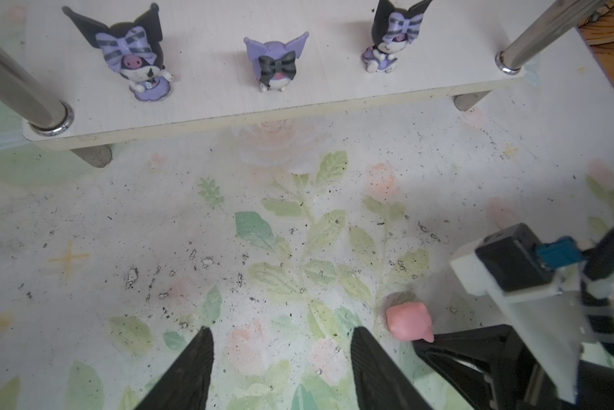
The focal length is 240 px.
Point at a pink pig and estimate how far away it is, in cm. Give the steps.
Location: (410, 323)
Endpoints: (388, 326), (431, 321)
Size in the image = √((431 - 388)² + (326 - 321)²) = 43 px
Actual size ≈ 4.2 cm
Depth = focal length × actual size / size in the image = 240 × 4.2 / 43 = 23.4 cm
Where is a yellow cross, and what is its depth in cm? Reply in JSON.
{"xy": [70, 256], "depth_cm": 22.6}
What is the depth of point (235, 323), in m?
0.229
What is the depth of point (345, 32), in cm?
25.5
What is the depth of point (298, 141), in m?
0.289
